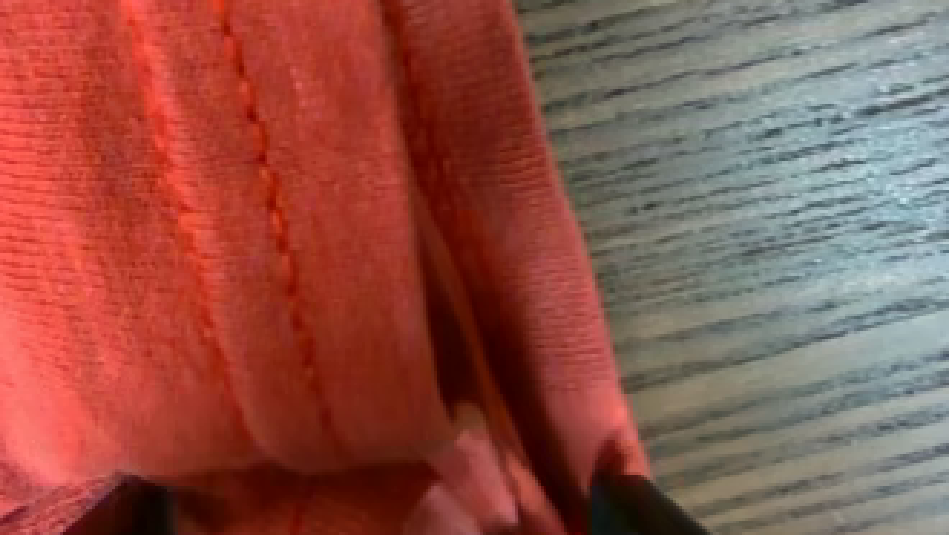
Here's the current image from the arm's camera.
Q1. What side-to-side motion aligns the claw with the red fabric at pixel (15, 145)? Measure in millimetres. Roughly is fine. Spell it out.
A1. Thirty millimetres to the left.

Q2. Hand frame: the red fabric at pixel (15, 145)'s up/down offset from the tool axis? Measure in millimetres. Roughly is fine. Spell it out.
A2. Forty-three millimetres up.

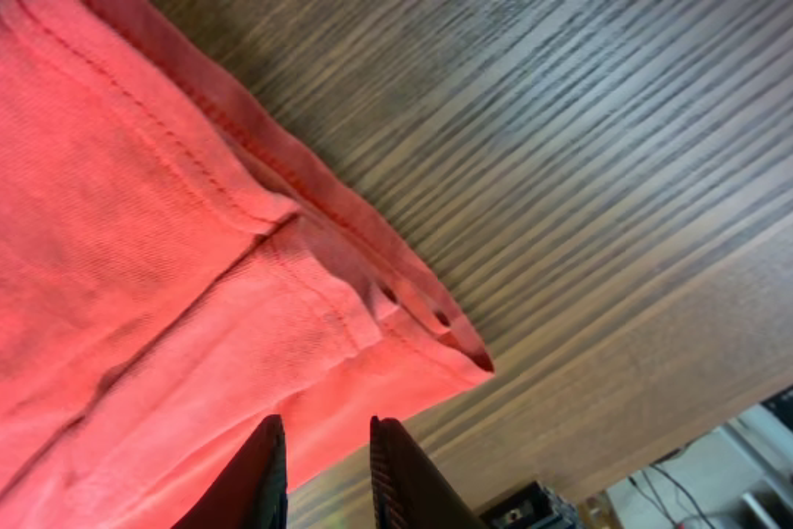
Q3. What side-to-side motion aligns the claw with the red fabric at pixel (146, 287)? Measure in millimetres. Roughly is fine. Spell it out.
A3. Fifty-nine millimetres to the left.

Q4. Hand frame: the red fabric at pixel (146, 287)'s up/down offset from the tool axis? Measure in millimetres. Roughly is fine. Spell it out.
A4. Four millimetres up.

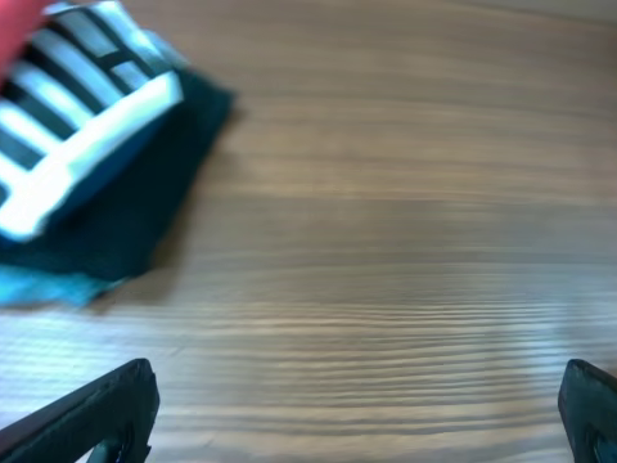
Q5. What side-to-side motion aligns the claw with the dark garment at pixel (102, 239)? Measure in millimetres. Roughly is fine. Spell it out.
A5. Two hundred three millimetres to the left.

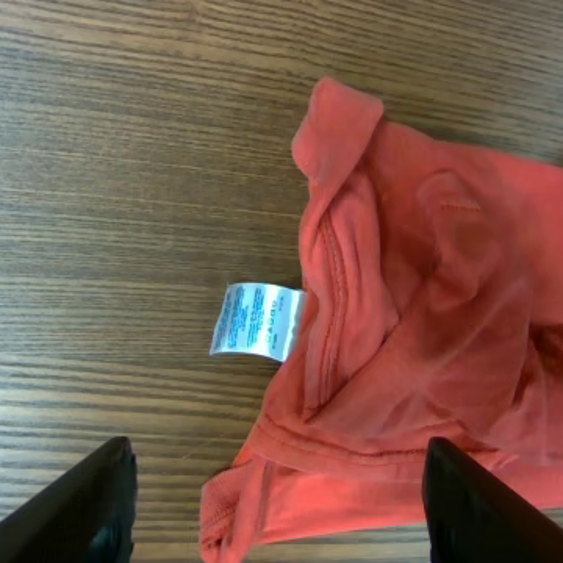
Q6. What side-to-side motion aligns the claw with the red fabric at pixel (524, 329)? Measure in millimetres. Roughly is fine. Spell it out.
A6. One hundred seven millimetres to the right.

